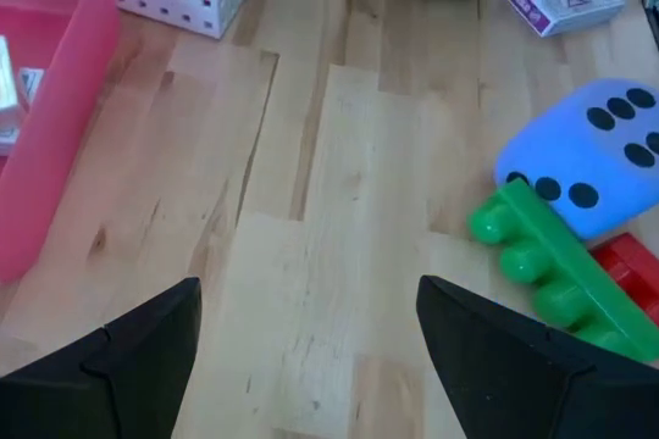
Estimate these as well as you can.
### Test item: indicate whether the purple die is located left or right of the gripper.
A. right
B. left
A. right

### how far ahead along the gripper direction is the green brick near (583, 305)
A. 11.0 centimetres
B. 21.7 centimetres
A. 11.0 centimetres

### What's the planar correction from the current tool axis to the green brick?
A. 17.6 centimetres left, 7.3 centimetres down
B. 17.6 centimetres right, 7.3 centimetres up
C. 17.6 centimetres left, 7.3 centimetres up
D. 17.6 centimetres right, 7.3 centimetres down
D. 17.6 centimetres right, 7.3 centimetres down

